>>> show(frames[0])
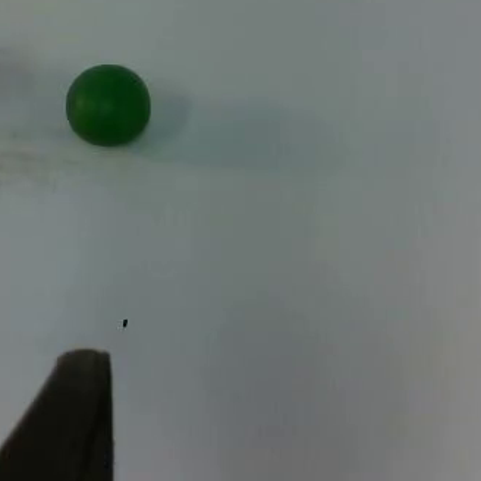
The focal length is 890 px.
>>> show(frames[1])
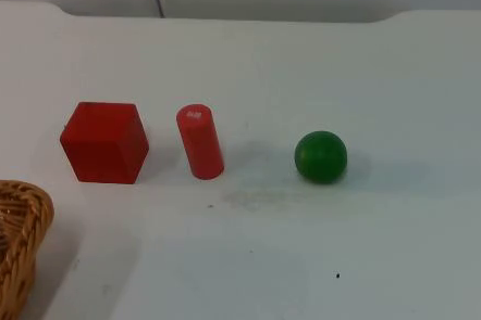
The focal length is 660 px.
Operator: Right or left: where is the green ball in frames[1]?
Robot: right
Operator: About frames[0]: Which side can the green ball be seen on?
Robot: left
